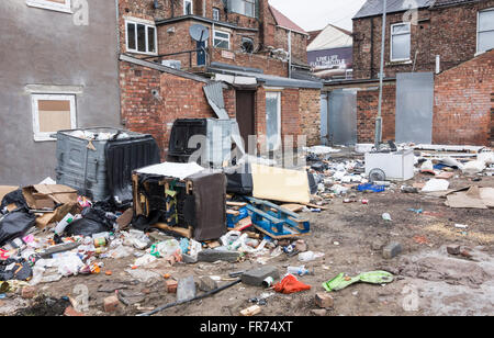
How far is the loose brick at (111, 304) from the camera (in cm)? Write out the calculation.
Edge pixels: (111, 295), (111, 311)
Actual size ≈ 15.4 cm
Size in the image = 311 − 295 = 16 px
Focal length ≈ 400 px
Distance = focal length × actual size / size in the image = 400 × 15.4 / 16 = 385.0 cm
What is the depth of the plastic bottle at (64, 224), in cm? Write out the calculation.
Edge pixels: (71, 213), (54, 233)
Actual size ≈ 37.9 cm
Size in the image = √((71 − 54)² + (233 − 213)²) = 26 px
Distance = focal length × actual size / size in the image = 400 × 37.9 / 26 = 583.1 cm
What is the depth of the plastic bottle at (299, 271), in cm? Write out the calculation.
Edge pixels: (286, 270), (308, 270)
Actual size ≈ 25.3 cm
Size in the image = 308 − 286 = 22 px
Distance = focal length × actual size / size in the image = 400 × 25.3 / 22 = 460.0 cm
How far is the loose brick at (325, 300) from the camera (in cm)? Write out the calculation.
Edge pixels: (314, 300), (333, 300)
Actual size ≈ 17.4 cm
Size in the image = 333 − 314 = 19 px
Distance = focal length × actual size / size in the image = 400 × 17.4 / 19 = 366.3 cm
